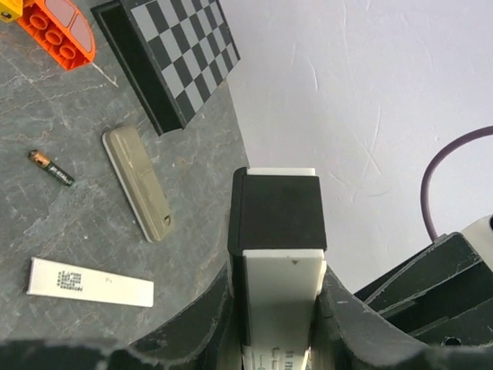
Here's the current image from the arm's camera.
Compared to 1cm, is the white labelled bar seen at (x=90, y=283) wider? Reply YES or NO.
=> YES
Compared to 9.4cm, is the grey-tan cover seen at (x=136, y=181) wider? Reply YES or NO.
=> NO
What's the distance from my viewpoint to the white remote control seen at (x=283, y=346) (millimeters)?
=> 123mm
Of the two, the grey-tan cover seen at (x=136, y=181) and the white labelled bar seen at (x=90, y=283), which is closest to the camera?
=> the white labelled bar
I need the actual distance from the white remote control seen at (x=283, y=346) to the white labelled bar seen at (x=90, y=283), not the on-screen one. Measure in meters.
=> 0.293m
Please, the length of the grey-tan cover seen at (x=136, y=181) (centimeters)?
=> 13.2cm
